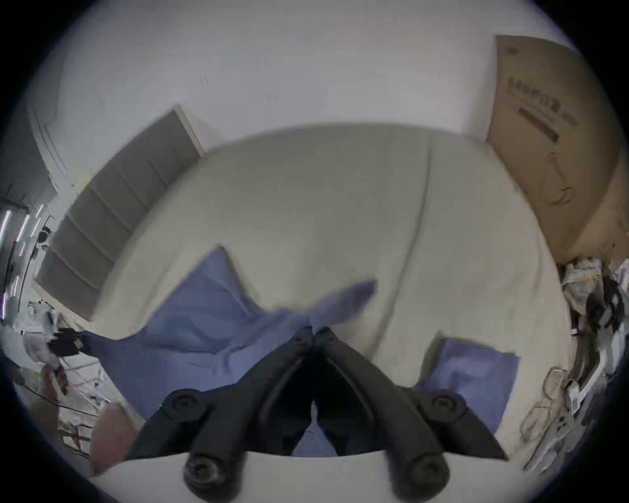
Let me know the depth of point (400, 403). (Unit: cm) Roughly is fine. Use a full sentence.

From the lens, point (400, 403) is about 4 centimeters away.

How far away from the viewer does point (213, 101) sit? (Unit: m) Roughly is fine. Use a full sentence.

Measured from the camera, point (213, 101) is 0.65 meters away.

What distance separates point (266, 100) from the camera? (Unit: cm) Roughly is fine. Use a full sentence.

Relative to the camera, point (266, 100) sits at a depth of 63 centimeters.

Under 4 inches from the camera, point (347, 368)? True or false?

true

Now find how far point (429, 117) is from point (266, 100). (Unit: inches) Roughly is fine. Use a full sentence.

distance from point (266, 100) to point (429, 117) is roughly 27 inches

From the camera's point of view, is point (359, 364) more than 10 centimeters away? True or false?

false

